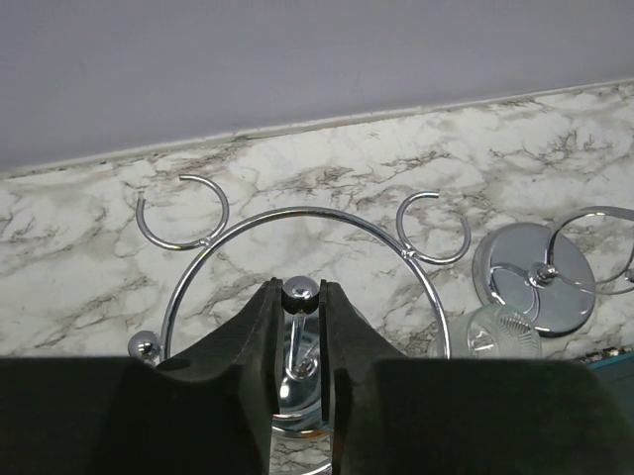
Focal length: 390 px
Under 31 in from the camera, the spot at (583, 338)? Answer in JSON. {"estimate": true}
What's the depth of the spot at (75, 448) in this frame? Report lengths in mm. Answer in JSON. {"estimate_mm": 29}
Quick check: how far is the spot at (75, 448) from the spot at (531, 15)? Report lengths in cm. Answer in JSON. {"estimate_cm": 60.6}
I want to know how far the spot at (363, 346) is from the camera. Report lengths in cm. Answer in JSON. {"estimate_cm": 8.3}
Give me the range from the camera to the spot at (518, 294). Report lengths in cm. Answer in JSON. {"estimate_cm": 44.8}
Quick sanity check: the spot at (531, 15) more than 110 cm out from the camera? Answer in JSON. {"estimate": false}
